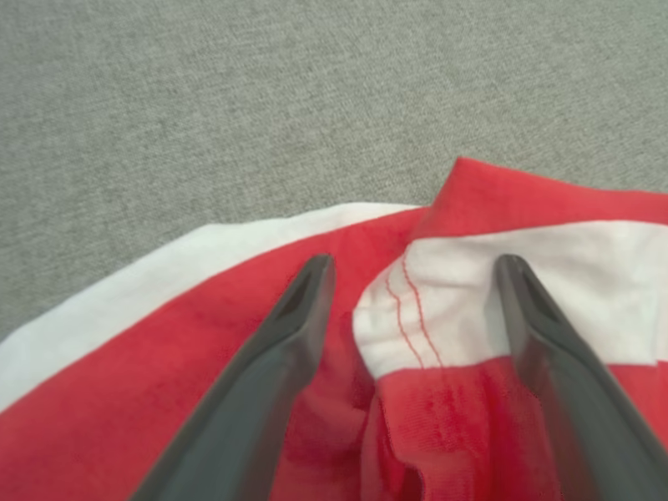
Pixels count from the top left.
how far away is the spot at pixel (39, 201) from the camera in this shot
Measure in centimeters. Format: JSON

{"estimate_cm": 11.6}

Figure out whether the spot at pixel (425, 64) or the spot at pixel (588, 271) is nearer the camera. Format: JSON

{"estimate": "spot at pixel (588, 271)"}

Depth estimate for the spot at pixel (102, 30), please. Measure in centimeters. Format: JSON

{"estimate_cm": 13.7}

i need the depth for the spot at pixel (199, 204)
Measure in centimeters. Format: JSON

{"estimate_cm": 11.8}

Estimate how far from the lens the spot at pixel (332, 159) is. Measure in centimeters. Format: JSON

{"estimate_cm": 12.6}

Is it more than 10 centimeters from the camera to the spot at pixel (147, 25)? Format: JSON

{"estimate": true}

